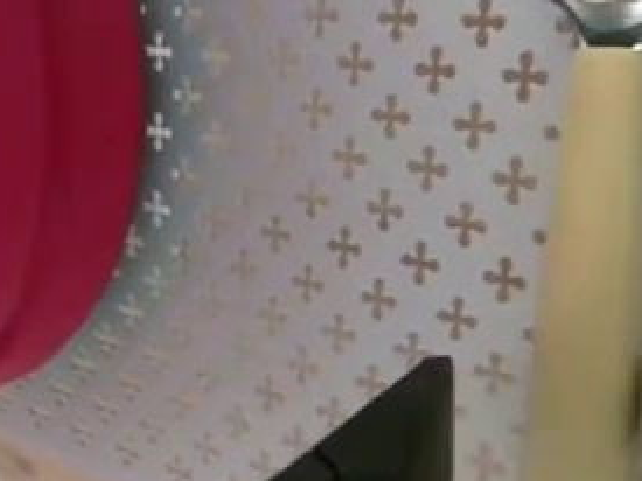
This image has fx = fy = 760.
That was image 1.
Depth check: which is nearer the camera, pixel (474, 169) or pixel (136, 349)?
Pixel (474, 169).
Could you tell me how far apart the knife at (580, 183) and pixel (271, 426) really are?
0.083 metres.
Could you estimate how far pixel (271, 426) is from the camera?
0.152 metres.
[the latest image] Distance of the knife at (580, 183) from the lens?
0.097 metres.
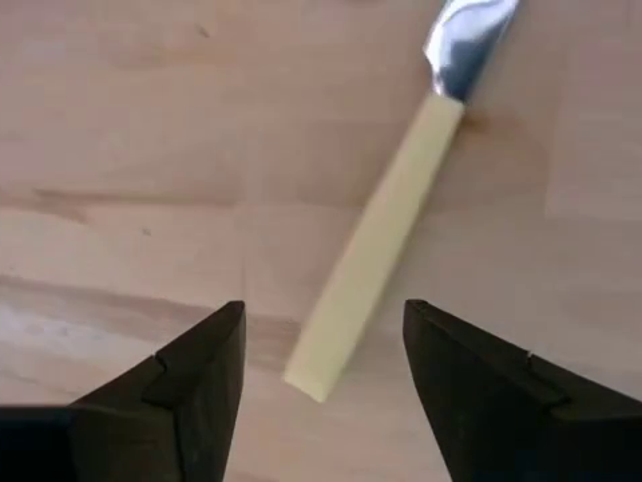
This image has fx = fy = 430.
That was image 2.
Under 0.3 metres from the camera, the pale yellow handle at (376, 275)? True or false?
True.
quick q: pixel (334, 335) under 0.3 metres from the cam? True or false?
True.
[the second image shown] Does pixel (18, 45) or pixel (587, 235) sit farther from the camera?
Pixel (18, 45).
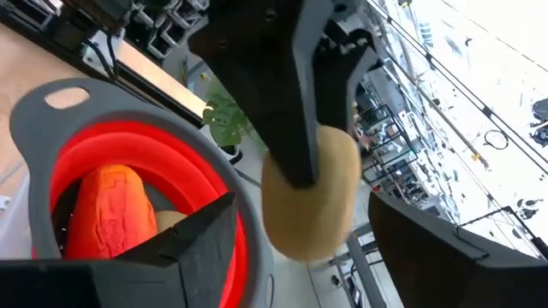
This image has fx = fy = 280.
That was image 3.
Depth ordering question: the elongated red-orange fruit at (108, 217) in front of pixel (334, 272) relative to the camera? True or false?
True.
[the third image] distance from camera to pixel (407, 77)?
4.527 metres.
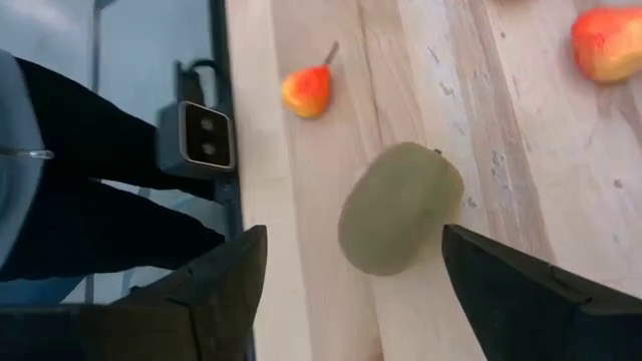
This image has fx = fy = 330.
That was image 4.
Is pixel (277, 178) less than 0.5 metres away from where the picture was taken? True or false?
True.
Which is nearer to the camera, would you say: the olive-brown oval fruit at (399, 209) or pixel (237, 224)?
The olive-brown oval fruit at (399, 209).
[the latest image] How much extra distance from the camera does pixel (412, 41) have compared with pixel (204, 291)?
0.137 metres.
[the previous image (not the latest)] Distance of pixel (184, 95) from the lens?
0.702 metres.
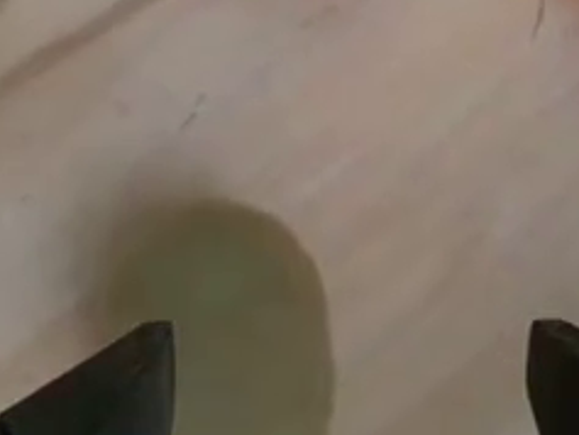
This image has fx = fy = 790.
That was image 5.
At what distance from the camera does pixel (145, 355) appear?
0.092 metres.
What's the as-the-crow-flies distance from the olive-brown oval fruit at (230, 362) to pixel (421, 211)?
0.064 metres.
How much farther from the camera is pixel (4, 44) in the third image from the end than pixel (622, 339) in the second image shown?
0.268 metres.
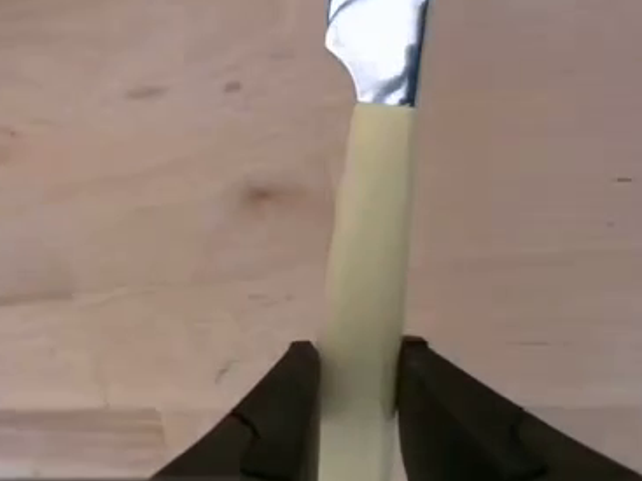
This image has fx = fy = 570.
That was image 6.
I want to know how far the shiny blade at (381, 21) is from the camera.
0.100 metres.
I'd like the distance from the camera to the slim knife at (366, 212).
0.099 metres.
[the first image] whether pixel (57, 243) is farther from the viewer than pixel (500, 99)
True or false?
True.
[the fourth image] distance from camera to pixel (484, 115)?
0.177 metres.
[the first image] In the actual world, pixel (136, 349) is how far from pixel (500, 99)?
0.102 metres.
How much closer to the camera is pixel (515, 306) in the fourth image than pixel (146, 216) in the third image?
0.141 metres.
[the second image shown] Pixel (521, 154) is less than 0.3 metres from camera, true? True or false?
True.
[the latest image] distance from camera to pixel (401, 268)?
0.100 metres.
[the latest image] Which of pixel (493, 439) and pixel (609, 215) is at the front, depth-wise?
Pixel (493, 439).
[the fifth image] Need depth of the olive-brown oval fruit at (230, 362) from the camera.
0.198 metres.
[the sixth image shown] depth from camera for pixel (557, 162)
0.142 metres.
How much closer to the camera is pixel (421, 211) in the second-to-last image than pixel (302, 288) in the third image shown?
2.289 metres.
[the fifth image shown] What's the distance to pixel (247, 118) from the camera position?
0.177 metres.
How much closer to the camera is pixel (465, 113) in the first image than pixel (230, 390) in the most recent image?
0.071 metres.
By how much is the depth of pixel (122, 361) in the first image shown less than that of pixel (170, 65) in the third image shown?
2.049 metres.
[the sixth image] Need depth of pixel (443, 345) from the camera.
0.164 metres.
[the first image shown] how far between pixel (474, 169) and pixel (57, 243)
0.073 metres.
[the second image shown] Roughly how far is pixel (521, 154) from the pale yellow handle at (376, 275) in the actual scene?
0.050 metres.
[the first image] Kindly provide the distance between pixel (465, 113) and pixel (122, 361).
0.101 metres.
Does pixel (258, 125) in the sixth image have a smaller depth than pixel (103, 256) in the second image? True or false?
True.
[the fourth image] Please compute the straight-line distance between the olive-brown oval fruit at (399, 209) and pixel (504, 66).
0.103 metres.
